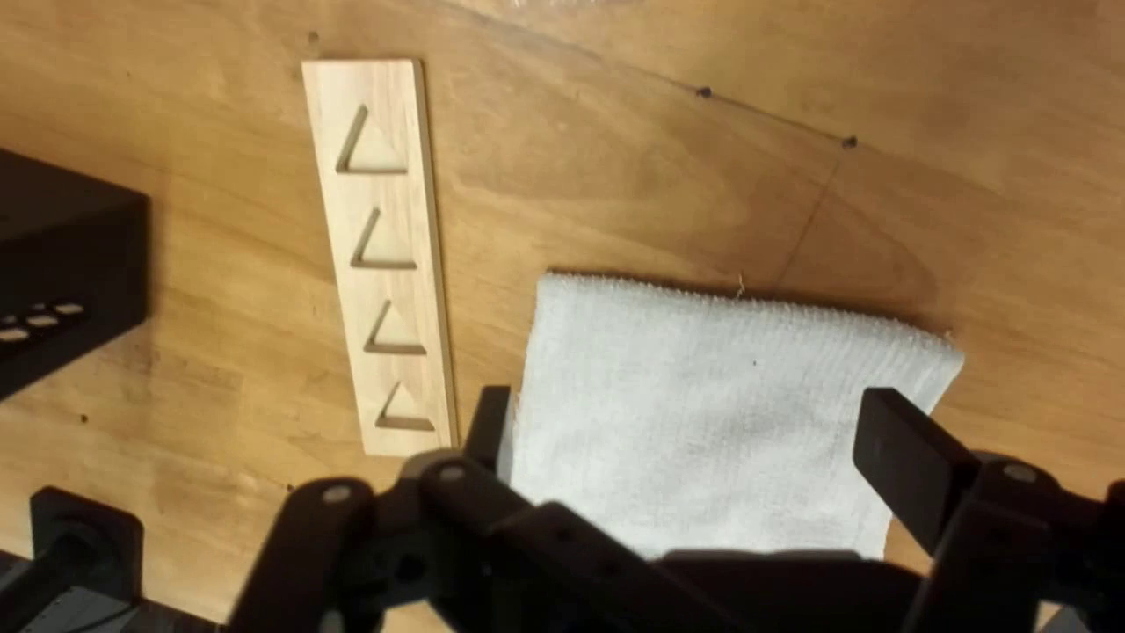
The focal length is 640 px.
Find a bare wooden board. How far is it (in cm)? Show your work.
Location: (383, 286)
Opposite edges: (333, 262), (438, 246)
Apparent span = sqrt((438 - 333)^2 + (262 - 246)^2) = 106 px
Actual span ≈ 5.7 cm
Depth = focal length * actual span / apparent span = 640 * 5.7 / 106 = 34.4 cm
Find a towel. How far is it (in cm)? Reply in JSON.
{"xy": [703, 412], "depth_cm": 33.7}
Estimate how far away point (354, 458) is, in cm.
40.1
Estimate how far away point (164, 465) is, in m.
0.426
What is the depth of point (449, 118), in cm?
30.7
